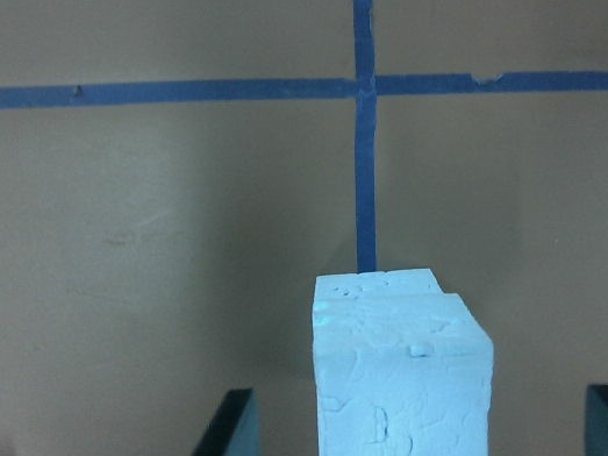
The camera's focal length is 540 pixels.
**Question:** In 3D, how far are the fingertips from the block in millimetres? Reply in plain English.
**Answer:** The separation between the fingertips and the block measures 49 millimeters.

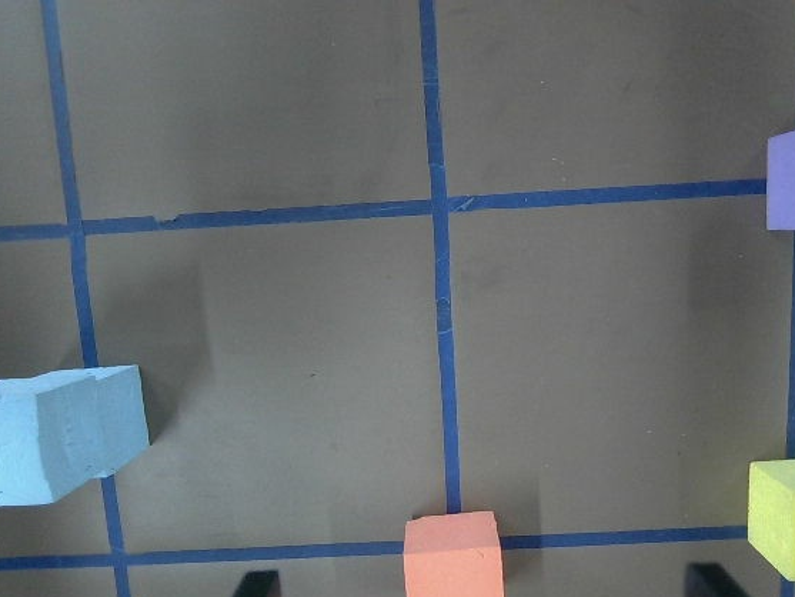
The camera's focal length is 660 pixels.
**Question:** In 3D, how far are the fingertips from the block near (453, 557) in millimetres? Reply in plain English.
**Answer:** The separation between the fingertips and the block near (453, 557) measures 260 millimeters.

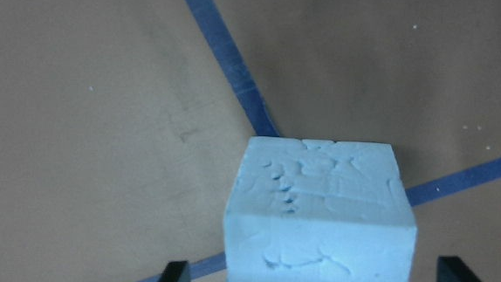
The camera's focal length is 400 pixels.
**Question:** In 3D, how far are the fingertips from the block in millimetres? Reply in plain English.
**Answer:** The separation between the fingertips and the block measures 47 millimeters.

